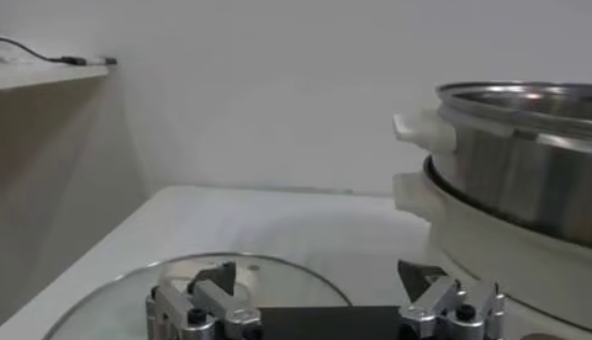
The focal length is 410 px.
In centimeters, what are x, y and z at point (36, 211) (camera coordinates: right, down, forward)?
(-53.0, 8.4, 82.1)

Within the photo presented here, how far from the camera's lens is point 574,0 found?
0.588 metres

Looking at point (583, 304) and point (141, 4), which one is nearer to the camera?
point (583, 304)

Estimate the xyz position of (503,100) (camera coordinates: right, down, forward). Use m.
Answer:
(0.217, -0.073, 0.422)

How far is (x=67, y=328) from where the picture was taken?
0.373 m

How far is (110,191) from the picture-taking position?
78.6 centimetres

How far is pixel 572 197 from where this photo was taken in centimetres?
23.3

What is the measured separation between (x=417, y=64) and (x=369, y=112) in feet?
0.350

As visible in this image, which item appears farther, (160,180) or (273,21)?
(160,180)

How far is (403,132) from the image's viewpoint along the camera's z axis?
0.319 meters

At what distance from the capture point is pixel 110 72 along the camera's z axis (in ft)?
2.354

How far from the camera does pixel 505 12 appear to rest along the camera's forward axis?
0.605 m

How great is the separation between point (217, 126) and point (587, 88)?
21.14 inches

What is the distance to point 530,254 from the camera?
0.259 metres

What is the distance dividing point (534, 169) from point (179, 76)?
59.8 centimetres

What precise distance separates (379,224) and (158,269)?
0.316 m

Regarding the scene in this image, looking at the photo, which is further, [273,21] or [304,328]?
[273,21]

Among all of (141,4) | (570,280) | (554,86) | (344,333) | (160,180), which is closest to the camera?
(344,333)

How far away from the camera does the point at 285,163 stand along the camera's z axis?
725mm

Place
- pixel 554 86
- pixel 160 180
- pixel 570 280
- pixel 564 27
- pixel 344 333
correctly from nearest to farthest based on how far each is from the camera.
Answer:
1. pixel 344 333
2. pixel 570 280
3. pixel 554 86
4. pixel 564 27
5. pixel 160 180

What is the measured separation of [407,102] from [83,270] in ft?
1.726

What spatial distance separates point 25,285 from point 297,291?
29.91 inches

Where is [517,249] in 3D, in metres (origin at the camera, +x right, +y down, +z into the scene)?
(0.147, 0.053, 0.266)
